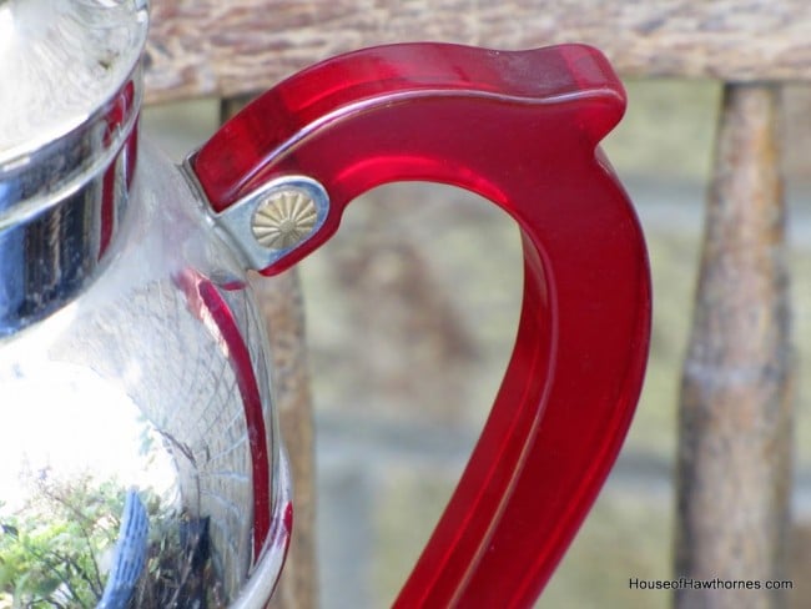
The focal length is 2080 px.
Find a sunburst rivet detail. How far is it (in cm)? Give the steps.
Pixel: (283, 219)
Edges: (255, 237), (313, 201)
Size in the image = sqrt((313 - 255)^2 + (237 - 201)^2) = 68 px
Real size: about 1.1 cm
Distance = focal length * real size / size in the image = 2080 * 1.1 / 68 = 33.6 cm
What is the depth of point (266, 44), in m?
0.401
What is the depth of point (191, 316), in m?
0.326
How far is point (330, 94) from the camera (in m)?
0.328
